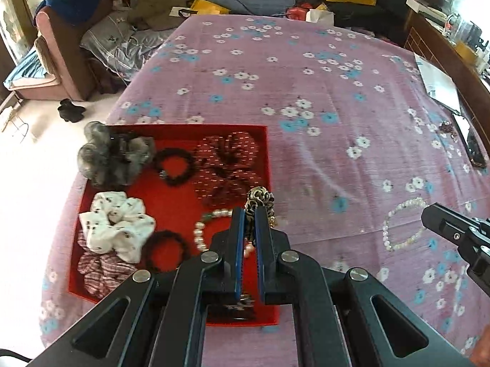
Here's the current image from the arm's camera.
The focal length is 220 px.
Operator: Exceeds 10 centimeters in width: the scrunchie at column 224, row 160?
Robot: No.
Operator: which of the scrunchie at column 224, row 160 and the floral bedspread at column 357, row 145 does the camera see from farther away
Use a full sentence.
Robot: Comparing how far the scrunchie at column 224, row 160 and the floral bedspread at column 357, row 145 are from the camera, the farther is the floral bedspread.
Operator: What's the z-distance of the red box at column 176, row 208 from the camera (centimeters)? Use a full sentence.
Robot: Seen from the camera, the red box at column 176, row 208 lies at a depth of 25 centimeters.
